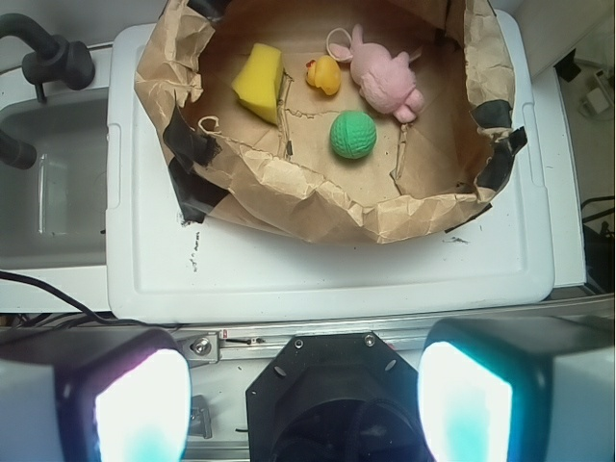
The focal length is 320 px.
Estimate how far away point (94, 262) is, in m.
0.29
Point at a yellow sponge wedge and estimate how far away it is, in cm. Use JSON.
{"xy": [257, 82], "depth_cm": 26.6}
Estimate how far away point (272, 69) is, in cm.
26.8
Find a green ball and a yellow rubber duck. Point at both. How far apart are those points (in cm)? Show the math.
Green ball: pixel (352, 134), depth ≈ 25.8 cm
Yellow rubber duck: pixel (323, 74), depth ≈ 27.5 cm
Offset in the image plane ≈ 6.2 cm
Depth offset = 27.5 − 25.8 = 1.7 cm
Distance = √(offset in the image plane² + depth offset²) = √(6.2² + 1.7²) = 6.4 cm
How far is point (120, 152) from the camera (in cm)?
28.6
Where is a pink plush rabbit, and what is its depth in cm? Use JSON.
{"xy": [387, 78], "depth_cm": 25.8}
